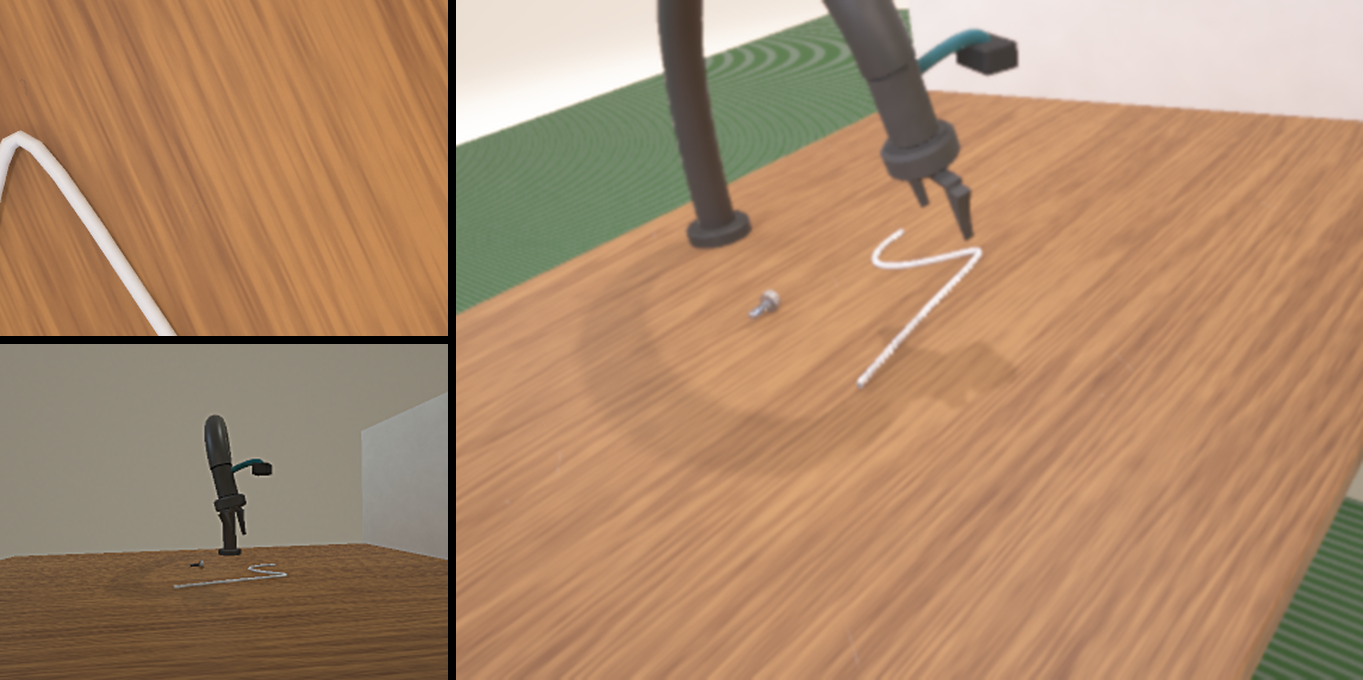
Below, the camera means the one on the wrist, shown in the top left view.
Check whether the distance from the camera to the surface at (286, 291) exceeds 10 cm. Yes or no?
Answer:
Yes.
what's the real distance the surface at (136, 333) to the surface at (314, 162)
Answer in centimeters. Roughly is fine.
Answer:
10
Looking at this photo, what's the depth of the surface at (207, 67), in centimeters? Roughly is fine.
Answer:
26
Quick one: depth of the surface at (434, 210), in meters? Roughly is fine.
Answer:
0.24
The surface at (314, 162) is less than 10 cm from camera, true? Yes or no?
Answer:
No.
